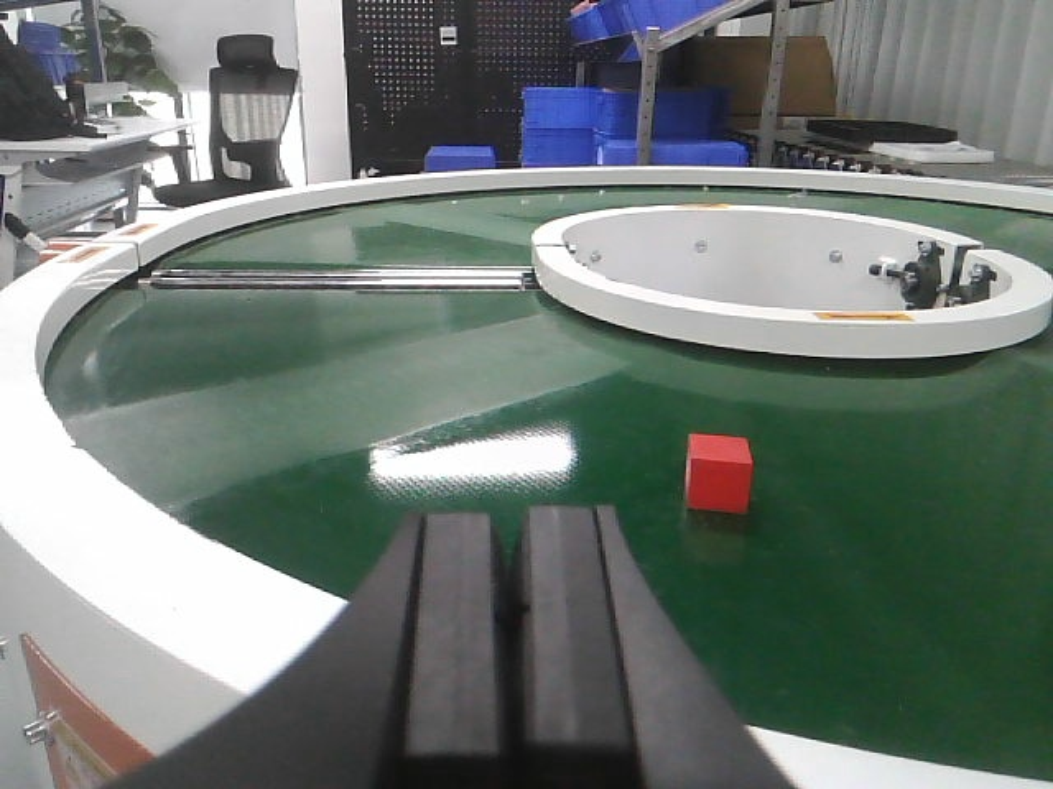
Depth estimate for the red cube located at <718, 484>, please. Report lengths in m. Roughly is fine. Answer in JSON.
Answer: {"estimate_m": 0.48}
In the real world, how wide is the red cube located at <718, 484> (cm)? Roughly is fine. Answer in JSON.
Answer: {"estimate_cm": 4}
